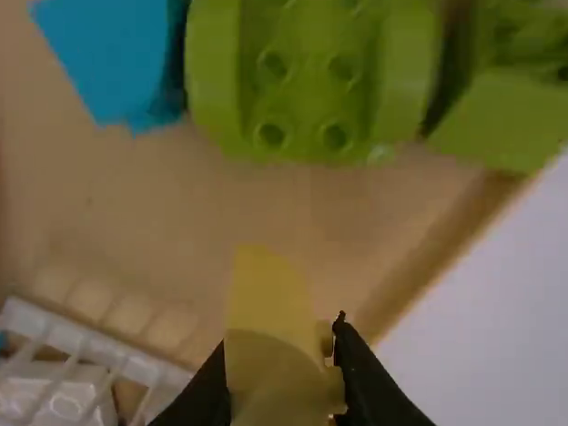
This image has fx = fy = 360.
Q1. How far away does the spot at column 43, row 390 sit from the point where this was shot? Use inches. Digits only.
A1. 5.3

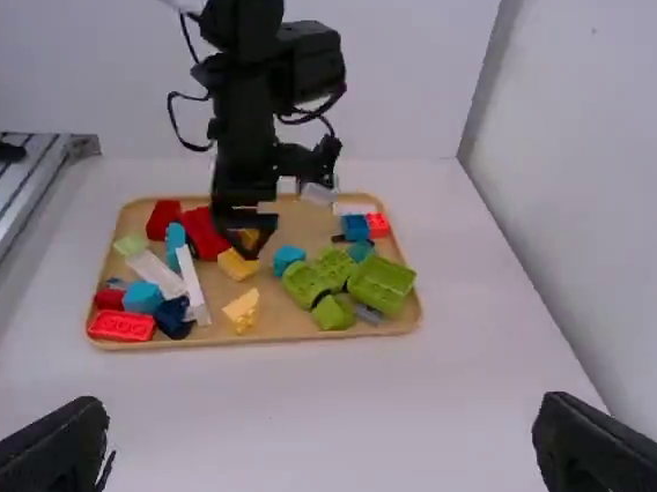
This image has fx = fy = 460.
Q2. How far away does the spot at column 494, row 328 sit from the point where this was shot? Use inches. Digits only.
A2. 21.3

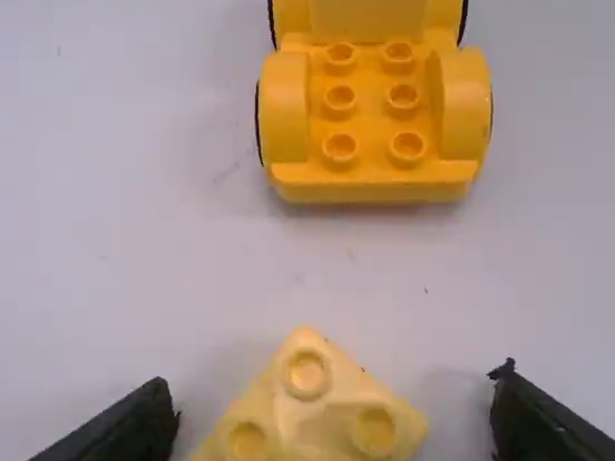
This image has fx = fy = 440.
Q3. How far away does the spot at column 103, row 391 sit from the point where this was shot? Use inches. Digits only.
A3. 4.2

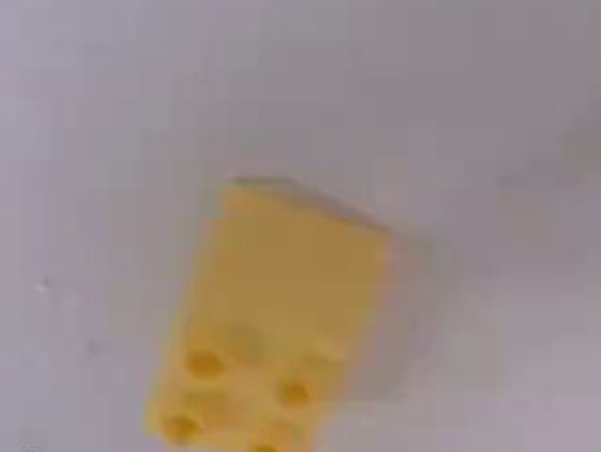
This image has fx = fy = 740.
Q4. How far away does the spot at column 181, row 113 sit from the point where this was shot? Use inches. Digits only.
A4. 5.5

